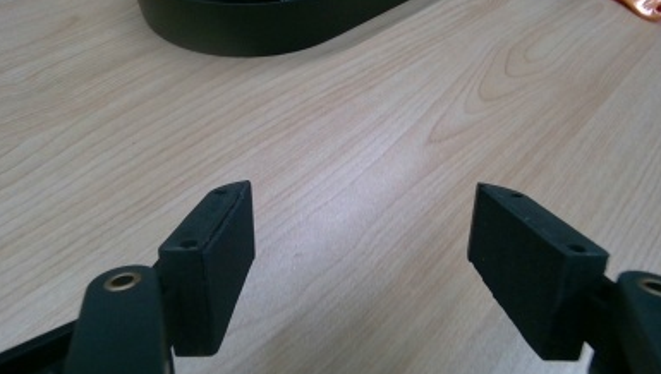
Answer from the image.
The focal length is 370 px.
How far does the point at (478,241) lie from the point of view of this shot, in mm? 96 mm
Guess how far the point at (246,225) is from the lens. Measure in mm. 94 mm
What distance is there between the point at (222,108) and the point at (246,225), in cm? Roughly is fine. 11 cm
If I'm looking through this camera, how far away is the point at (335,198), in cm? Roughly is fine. 15 cm
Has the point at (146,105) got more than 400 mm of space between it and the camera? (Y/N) N
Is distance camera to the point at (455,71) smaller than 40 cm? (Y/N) Y
